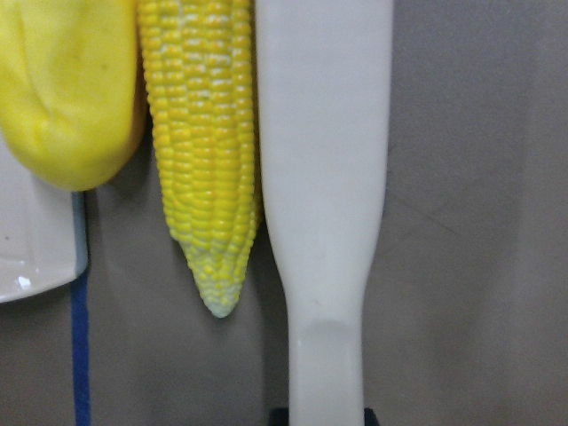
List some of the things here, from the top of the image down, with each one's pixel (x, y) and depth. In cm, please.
1. yellow corn cob: [196, 54]; 13.5 cm
2. white plate: [43, 240]; 19.7 cm

